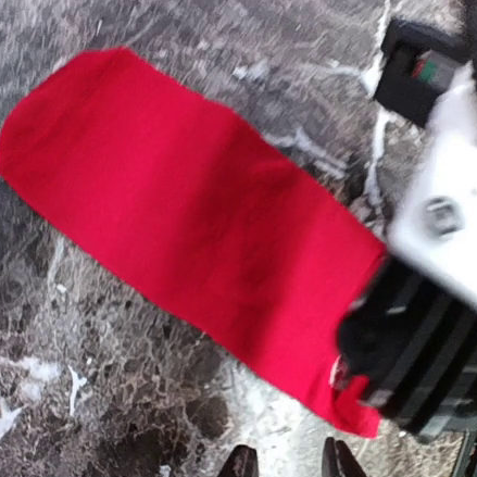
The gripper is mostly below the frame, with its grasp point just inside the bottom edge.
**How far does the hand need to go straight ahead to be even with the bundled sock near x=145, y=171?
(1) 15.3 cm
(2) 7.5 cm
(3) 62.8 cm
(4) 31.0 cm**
2

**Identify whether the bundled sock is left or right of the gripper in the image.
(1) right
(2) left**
2

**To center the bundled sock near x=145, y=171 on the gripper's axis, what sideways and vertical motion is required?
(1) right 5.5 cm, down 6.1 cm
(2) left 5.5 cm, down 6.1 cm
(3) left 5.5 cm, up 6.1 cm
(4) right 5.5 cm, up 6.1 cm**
3

